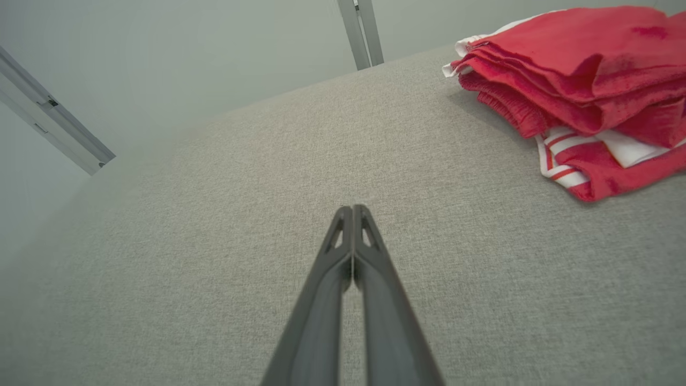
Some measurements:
> How far is it from the garment near (578, 91) over to the surface at (133, 215)?
17.6 inches
> Find the depth of the garment near (578, 91).
6.0 inches
> Okay, how far behind the surface at (492, 200) does the surface at (293, 81) sit?
22.7 inches
> what is distance between the surface at (118, 43) and the surface at (492, 200)
39.0 inches
